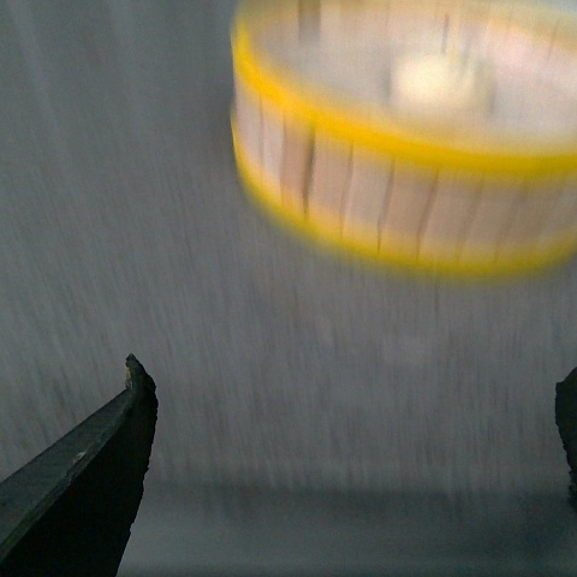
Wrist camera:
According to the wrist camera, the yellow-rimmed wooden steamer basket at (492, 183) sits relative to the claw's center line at 1.5 cm up.
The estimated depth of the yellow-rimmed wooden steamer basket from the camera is 18.4 cm.
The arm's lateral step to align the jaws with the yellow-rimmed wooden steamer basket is 6.2 cm right.
